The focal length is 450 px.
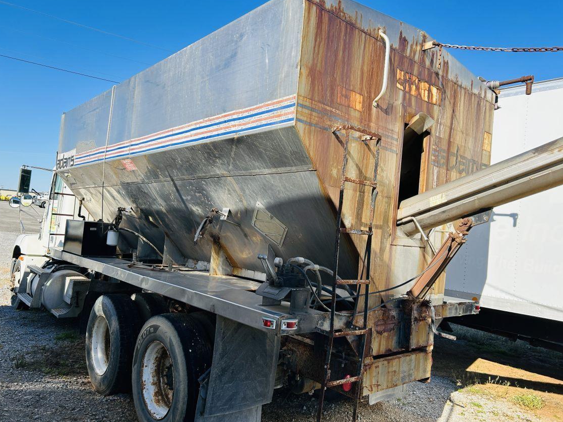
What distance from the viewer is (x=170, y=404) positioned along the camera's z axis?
388 centimetres

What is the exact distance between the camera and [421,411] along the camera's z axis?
15.4 feet

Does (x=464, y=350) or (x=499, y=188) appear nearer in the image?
(x=499, y=188)

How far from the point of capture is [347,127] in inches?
125

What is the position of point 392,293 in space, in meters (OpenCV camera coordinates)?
(0.95, 0.70, 3.80)

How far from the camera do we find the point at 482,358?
7230 mm

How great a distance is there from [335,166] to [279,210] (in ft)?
2.31

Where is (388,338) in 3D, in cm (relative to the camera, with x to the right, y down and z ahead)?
(89, 106, 370)

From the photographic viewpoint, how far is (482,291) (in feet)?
19.8

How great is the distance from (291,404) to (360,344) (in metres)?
1.59

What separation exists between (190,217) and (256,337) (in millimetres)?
1873

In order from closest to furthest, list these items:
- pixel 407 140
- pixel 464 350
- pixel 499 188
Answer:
pixel 499 188 < pixel 407 140 < pixel 464 350

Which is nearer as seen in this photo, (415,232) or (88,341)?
(415,232)

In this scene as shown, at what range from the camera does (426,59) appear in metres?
3.97

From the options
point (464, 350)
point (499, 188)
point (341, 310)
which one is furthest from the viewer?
point (464, 350)

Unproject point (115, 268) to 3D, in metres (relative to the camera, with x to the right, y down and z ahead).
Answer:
(-1.79, 0.62, 4.82)

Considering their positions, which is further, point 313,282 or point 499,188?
point 313,282

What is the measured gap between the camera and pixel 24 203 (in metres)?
8.08

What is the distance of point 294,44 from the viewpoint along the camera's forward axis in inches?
120

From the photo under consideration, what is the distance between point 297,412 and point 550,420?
2.78 metres

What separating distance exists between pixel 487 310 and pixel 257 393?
417 centimetres

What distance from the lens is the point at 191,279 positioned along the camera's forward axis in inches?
170

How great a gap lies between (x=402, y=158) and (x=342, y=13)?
6.27ft
